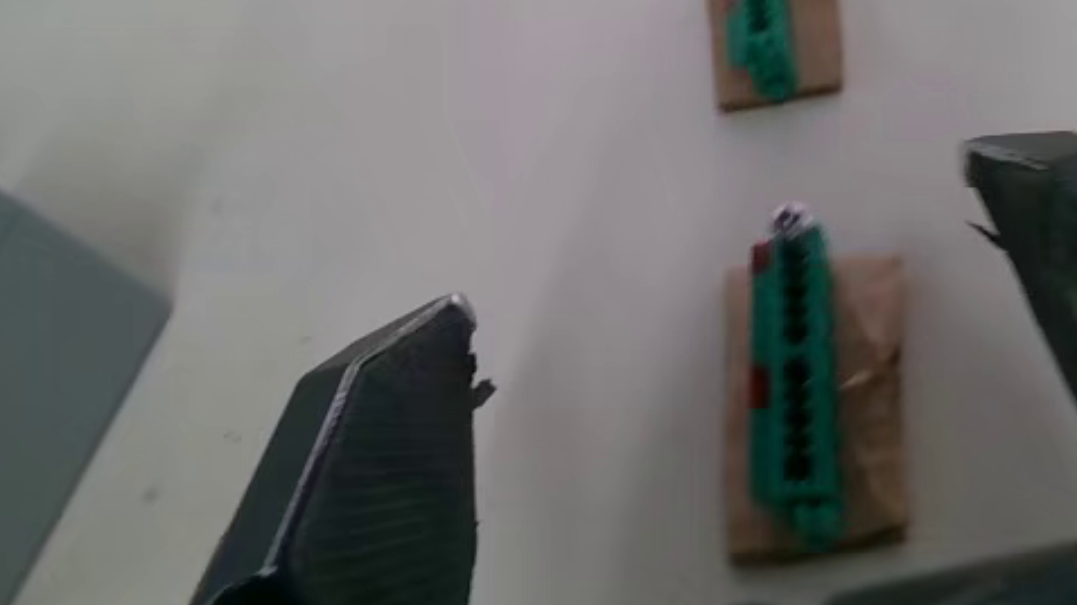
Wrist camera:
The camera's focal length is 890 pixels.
Quick question, how long is the green screw holder at (791,294)?

Roughly 1.8 inches

How much jaw opening does the green screw holder at (791,294) require?

Roughly 0.5 inches

Give me the depth of the green screw holder at (791,294).

Roughly 4.9 inches

